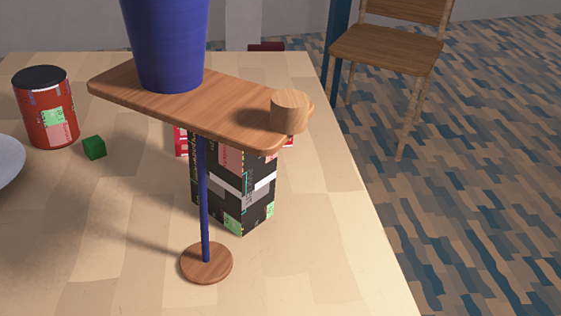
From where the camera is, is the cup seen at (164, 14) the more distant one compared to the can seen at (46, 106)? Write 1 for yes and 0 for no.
0
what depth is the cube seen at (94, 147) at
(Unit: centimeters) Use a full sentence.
Along the camera's viewing axis, the cube seen at (94, 147) is 64.8 cm out.
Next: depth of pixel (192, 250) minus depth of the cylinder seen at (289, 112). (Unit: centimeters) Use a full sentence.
The additional distance from the camera to pixel (192, 250), beyond the cylinder seen at (289, 112), is 19.4 cm.
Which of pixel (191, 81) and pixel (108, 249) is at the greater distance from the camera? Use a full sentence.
Of the two, pixel (191, 81) and pixel (108, 249), the farther is pixel (108, 249).
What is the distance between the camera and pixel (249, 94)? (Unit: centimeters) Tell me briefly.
The range from the camera to pixel (249, 94) is 38.8 cm.
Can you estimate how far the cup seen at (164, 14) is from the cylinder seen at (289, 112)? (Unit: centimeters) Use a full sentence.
The 3D distance between the cylinder seen at (289, 112) and the cup seen at (164, 14) comes to 11.8 cm.
